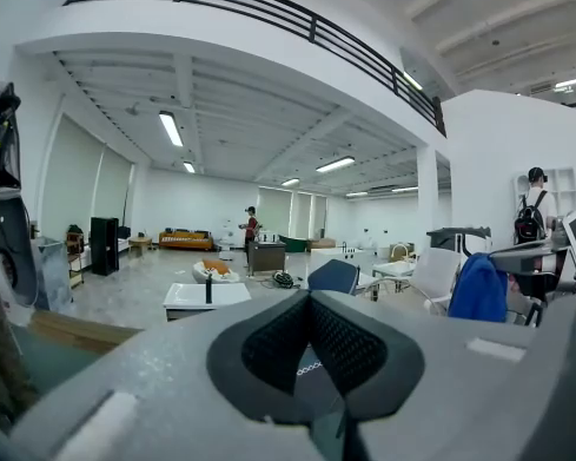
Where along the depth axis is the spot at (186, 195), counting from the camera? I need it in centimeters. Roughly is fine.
approx. 521cm
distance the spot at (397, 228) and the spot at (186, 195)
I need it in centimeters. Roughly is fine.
approx. 670cm
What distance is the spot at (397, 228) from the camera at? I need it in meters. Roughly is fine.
approx. 5.01m
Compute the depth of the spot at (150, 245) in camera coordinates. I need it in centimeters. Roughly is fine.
approx. 503cm
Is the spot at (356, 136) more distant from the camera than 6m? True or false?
false
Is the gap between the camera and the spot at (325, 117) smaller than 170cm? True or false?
false
